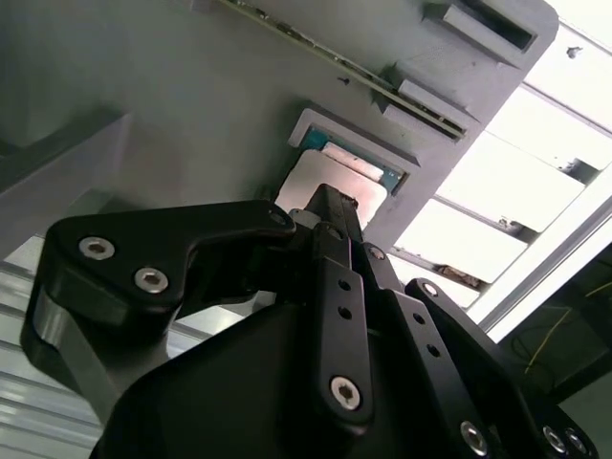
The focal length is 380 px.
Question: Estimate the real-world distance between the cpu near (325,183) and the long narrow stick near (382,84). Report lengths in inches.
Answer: 1.8 in

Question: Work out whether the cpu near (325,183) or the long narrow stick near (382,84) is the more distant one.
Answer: the cpu

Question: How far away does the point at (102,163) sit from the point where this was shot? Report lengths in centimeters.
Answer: 16.7 cm

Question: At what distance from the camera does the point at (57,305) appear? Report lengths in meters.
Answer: 0.071 m

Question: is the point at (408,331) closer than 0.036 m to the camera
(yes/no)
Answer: no

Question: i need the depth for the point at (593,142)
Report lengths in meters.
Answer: 0.175 m

